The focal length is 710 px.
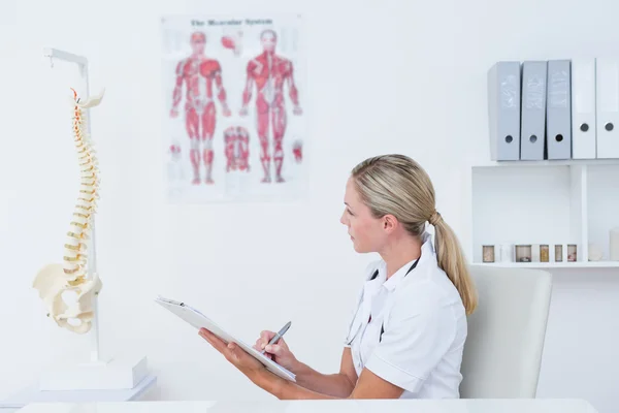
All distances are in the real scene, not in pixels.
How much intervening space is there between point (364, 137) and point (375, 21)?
420mm

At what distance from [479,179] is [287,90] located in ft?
2.52

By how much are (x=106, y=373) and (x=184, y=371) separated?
40 centimetres

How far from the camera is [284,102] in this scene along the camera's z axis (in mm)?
2596

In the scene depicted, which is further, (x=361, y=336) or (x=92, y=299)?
(x=92, y=299)

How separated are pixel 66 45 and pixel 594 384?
2.29m

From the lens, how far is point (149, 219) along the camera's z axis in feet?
8.57

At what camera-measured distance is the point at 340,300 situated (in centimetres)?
261

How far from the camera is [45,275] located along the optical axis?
229 cm

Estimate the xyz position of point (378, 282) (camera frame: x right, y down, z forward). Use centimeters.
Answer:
(17, 19, 176)

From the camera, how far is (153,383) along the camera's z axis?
2.42m

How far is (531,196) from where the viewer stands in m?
2.57

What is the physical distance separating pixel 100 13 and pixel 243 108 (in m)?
0.63

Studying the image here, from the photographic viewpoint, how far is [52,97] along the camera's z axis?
261 cm

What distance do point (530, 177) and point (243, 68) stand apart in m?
1.11

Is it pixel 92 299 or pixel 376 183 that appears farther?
pixel 92 299

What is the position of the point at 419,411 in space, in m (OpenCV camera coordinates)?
(0.12, 0.23, 0.79)

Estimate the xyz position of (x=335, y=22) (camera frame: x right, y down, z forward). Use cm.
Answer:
(9, -66, 257)

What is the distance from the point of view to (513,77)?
92.6 inches

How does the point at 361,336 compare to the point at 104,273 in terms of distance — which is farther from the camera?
the point at 104,273

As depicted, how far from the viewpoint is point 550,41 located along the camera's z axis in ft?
8.31
